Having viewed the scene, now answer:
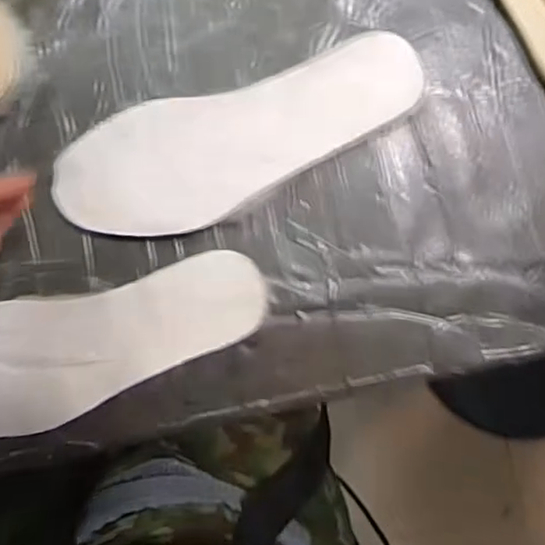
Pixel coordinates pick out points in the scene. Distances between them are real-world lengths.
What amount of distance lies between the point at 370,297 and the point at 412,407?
0.839m

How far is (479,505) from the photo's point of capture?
118.8 cm

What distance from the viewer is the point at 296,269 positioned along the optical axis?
432mm

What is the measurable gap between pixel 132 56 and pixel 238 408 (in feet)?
0.845

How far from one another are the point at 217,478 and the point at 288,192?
0.256 metres

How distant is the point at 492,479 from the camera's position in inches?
46.57

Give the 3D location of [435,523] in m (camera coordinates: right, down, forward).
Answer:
(0.291, 0.453, 1.208)

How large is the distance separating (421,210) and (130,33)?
237 mm

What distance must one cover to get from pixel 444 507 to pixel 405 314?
0.894m

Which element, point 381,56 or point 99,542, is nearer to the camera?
point 381,56

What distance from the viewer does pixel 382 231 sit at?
430 mm

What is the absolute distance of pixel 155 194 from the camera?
41.3cm

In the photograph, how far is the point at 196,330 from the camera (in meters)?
0.416

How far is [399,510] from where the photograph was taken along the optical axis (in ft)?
4.024

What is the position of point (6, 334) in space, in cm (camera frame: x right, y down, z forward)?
(-18.3, 4.2, 41.5)

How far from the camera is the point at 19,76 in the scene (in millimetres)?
411

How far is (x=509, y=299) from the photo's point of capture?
1.419 ft

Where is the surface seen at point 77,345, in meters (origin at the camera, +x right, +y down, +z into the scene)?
(-0.133, 0.049, 0.415)

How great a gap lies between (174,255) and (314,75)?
0.155 meters
